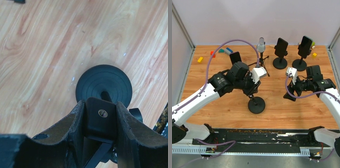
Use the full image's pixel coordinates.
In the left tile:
From where the camera stands, is point [38, 127] or the phone stand at [103, 83] closer? The phone stand at [103, 83].
From where the camera stands, is point [143, 51] or point [150, 137] closer? Point [150, 137].
From where the camera stands, is point [24, 47] or point [122, 137] closer? Point [122, 137].
Guess how far point [125, 9] is from the lens. 35.7cm.
